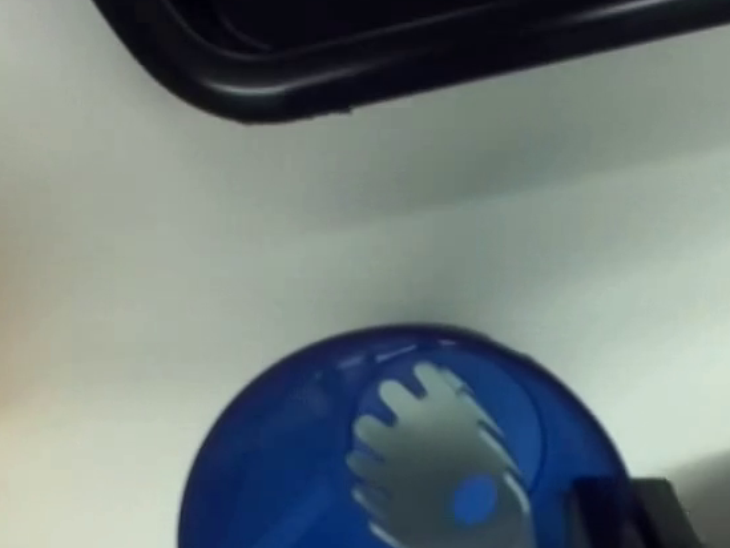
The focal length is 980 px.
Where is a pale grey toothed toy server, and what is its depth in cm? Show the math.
Position in the image: (427, 496)
Endpoints: (369, 526), (509, 454)
Size in the image = sqrt((509 - 369)**2 + (526 - 454)**2) = 157 px
Real size ~ 3.2 cm
Depth = focal length * real size / size in the image = 980 * 3.2 / 157 = 20.0 cm
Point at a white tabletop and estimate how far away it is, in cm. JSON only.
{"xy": [61, 511], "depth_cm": 27.3}
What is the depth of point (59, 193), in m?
0.25
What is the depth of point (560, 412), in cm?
17.7
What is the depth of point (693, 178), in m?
0.24
